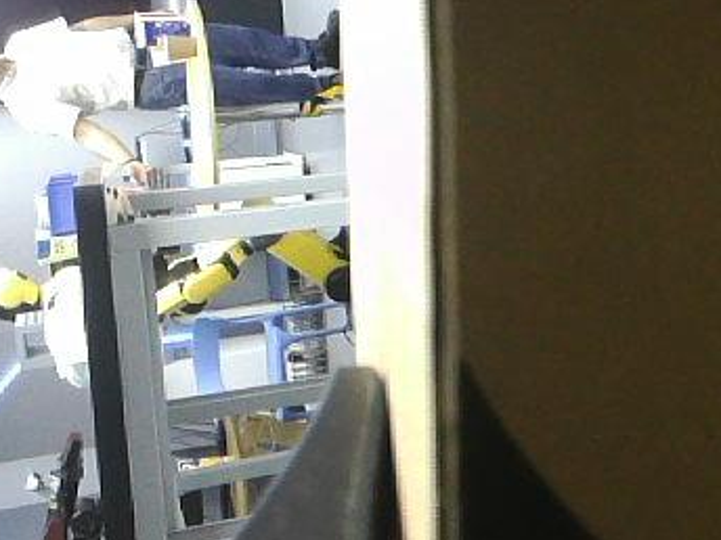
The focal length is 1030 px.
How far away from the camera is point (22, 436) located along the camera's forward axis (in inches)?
192.73

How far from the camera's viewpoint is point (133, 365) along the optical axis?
1.734 m

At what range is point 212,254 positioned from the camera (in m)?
3.421

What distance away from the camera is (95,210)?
167.6cm

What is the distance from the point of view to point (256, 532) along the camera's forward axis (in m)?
0.084

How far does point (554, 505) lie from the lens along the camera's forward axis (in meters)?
0.087

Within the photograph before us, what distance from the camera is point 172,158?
4569 mm

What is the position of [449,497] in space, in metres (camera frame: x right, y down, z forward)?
(0.007, 0.019, 0.088)

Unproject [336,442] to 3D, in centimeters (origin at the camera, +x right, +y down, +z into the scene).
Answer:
(-0.2, 1.6, 9.8)

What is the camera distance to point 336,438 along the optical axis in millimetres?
98

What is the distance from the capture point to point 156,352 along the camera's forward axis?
176.9 cm

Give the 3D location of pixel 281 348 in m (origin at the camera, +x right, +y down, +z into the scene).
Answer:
(-0.308, 0.306, 4.141)
